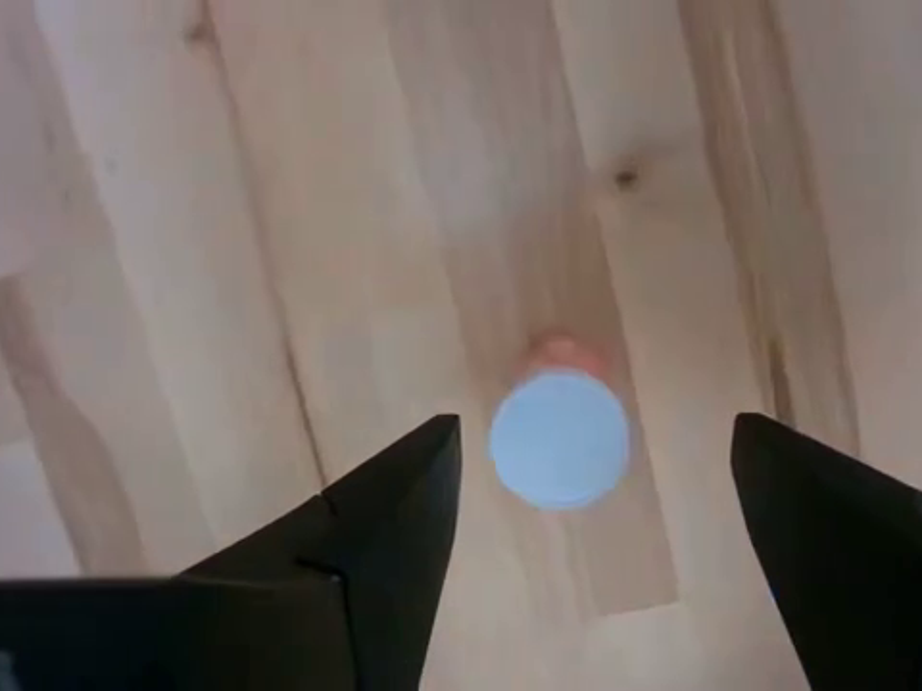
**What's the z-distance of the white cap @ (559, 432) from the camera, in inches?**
5

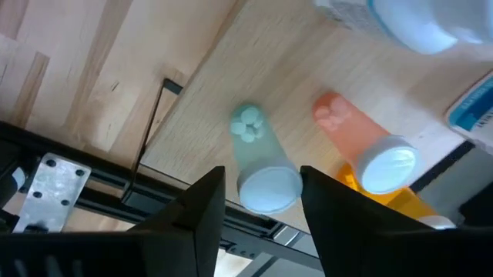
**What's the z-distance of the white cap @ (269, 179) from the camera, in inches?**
4

